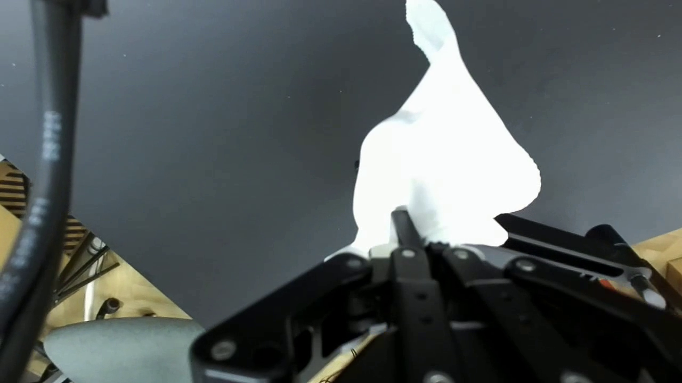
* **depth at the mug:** Not in frame
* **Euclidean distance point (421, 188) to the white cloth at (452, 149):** 2.2 cm
